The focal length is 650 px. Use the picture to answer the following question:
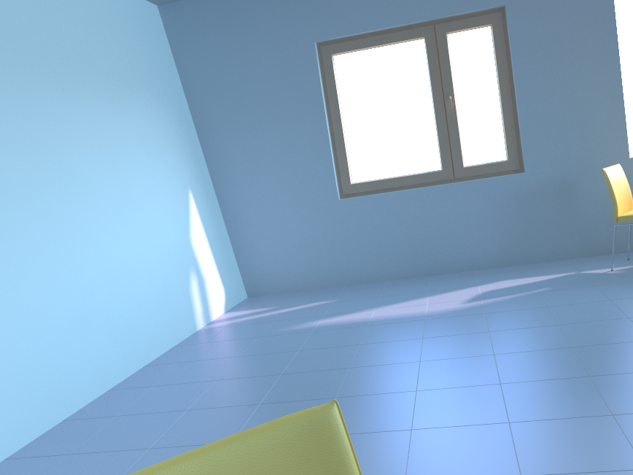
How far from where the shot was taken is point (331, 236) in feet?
17.5

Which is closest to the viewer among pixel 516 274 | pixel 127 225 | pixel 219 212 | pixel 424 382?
pixel 424 382

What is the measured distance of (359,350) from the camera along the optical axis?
11.4ft

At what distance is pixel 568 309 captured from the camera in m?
3.63

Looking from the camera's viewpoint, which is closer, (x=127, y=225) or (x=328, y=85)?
(x=127, y=225)

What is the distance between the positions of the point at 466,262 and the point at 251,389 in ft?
8.42

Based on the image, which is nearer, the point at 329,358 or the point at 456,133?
the point at 329,358

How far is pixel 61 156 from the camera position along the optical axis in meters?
3.47

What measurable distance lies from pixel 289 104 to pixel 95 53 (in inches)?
64.1

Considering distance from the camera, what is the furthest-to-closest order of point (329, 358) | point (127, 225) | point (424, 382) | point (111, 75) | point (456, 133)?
point (456, 133) > point (111, 75) > point (127, 225) > point (329, 358) > point (424, 382)

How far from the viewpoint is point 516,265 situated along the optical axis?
505 centimetres

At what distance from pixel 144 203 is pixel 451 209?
2.35 metres

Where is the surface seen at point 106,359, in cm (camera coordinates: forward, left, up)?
(352, 114, -66)

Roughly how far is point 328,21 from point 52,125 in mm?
2466

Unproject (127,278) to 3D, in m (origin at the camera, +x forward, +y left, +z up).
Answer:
(3.81, 1.11, -0.24)

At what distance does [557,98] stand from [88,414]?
3867 millimetres

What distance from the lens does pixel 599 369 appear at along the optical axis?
266 cm

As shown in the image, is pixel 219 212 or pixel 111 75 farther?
pixel 219 212

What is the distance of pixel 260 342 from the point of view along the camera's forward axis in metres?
3.98

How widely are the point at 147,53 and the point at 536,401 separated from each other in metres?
3.81

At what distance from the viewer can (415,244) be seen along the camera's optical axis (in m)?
5.19

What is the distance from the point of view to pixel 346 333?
12.7ft

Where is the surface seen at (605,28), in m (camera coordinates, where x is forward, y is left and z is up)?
(4.70, -2.12, 1.53)
